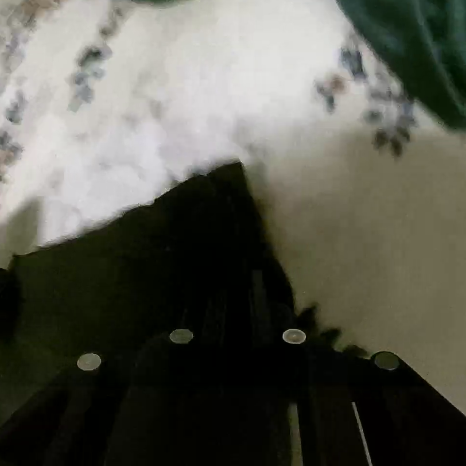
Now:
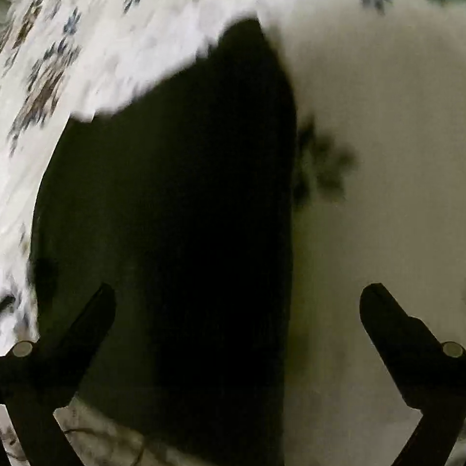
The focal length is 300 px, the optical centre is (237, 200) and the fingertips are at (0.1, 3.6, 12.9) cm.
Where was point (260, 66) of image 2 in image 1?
[239, 226]
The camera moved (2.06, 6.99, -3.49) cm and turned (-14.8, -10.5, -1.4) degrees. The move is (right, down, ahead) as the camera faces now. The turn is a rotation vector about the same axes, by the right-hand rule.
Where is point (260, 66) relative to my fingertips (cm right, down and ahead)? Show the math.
Same point in image 1: (239, 226)
Lens distortion: too large to triangulate
Depth by eye ≈ 18.9 cm
Right of the camera ≈ 1.6 cm
Down from the camera ≈ -9.2 cm
From the fingertips = (right, down, depth) - fingertips = (1.6, -9.2, 18.9) - (0.1, 3.6, 12.9) = (1.5, -12.8, 6.0) cm
Between the fingers? no
